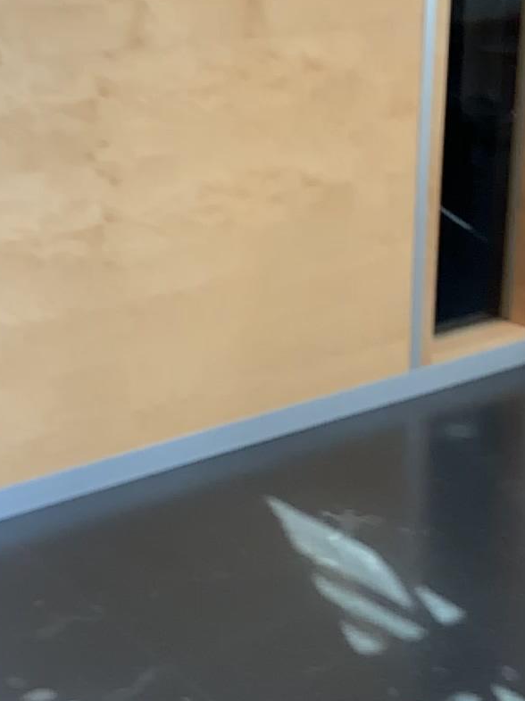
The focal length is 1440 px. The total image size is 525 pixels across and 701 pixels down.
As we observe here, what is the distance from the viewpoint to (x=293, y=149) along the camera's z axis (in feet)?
12.1

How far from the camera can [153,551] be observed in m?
3.25

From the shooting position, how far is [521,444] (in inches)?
150

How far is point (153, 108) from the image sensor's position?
3.40 meters

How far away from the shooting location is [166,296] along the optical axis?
358 centimetres

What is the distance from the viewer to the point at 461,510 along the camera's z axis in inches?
135

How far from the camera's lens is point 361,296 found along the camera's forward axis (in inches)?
157

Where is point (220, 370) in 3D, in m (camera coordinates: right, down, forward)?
(-0.11, 0.05, 3.76)

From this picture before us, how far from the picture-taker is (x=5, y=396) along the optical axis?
339 centimetres

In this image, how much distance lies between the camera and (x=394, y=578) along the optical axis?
10.3ft
